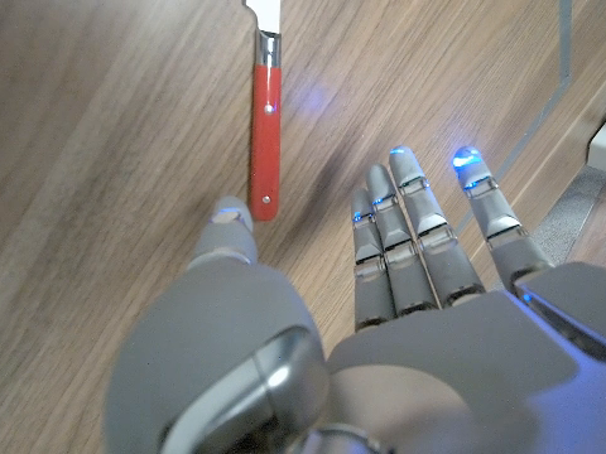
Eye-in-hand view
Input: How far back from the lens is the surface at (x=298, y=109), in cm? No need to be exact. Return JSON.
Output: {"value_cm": 19}
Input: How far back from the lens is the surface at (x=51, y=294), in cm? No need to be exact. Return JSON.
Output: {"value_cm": 17}
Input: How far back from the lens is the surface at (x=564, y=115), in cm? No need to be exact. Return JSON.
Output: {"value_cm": 35}
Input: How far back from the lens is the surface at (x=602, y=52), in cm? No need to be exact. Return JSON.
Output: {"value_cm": 33}
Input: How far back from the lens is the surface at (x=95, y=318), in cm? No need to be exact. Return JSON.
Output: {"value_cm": 19}
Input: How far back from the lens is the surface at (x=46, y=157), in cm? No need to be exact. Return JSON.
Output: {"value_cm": 15}
